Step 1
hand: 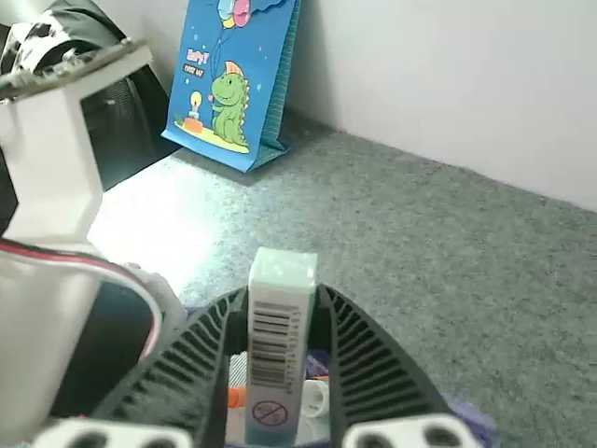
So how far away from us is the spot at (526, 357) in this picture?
It's 304 millimetres away.
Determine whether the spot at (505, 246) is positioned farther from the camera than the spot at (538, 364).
yes
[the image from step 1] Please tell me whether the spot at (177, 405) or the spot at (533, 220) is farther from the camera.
I think the spot at (533, 220).
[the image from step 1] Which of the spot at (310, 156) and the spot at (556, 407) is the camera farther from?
That would be the spot at (310, 156).
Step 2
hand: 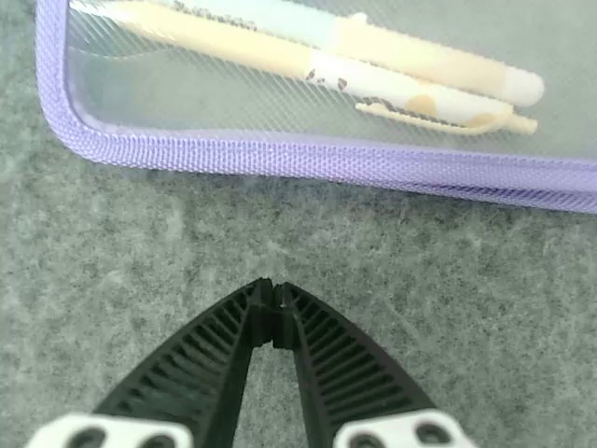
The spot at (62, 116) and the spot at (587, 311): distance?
About 181 millimetres apart.
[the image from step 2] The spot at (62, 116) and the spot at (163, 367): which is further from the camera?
Farther: the spot at (62, 116)
